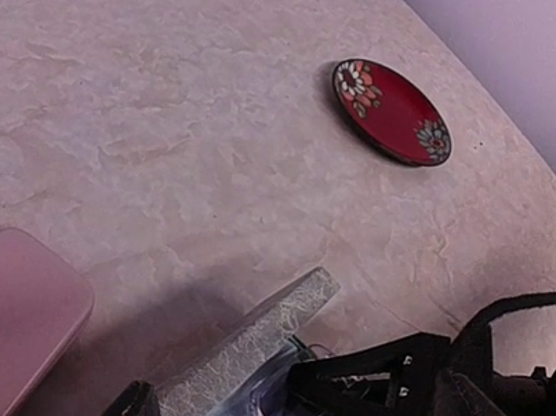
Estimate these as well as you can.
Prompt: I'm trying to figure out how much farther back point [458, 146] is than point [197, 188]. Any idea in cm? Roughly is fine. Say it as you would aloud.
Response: twenty-two centimetres

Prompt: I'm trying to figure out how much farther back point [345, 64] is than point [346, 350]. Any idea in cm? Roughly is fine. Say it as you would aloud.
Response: twenty centimetres

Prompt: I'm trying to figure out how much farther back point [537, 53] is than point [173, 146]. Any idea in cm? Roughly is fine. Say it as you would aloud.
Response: thirty-five centimetres

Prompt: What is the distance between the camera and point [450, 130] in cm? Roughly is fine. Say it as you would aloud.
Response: fifty-nine centimetres

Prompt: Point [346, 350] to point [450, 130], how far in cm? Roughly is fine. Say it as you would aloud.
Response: thirty-seven centimetres

